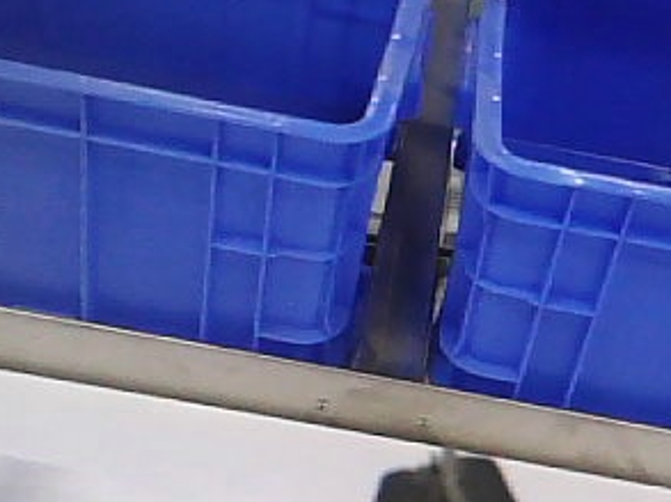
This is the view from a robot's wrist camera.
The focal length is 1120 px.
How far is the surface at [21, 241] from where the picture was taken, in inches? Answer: 23.7 in.
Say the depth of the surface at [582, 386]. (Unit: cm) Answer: 60.0 cm.
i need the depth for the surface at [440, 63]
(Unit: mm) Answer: 931 mm.
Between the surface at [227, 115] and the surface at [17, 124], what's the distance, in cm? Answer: 10.6 cm.
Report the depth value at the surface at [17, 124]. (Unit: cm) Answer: 55.6 cm.
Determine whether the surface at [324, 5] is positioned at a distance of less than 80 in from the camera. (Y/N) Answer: Y.
